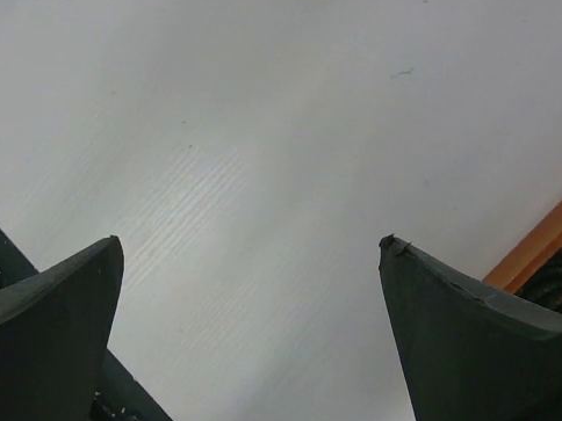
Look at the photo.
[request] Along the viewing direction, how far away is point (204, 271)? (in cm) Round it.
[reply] 34cm
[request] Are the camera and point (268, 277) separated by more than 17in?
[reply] no
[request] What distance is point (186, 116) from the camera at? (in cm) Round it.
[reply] 36cm
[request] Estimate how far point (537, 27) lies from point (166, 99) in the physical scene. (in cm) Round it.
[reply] 28cm
